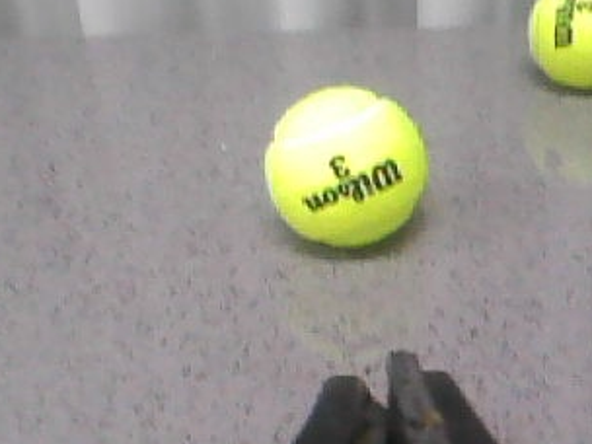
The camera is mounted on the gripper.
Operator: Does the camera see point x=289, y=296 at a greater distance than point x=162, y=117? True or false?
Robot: False.
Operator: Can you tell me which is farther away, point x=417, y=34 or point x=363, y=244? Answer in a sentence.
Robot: I think point x=417, y=34.
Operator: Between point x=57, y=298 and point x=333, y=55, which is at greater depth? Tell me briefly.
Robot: Point x=333, y=55.
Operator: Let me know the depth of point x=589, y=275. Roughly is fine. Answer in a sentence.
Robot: It's about 374 mm away.
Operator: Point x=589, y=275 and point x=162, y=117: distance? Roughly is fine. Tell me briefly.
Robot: Roughly 260 mm.
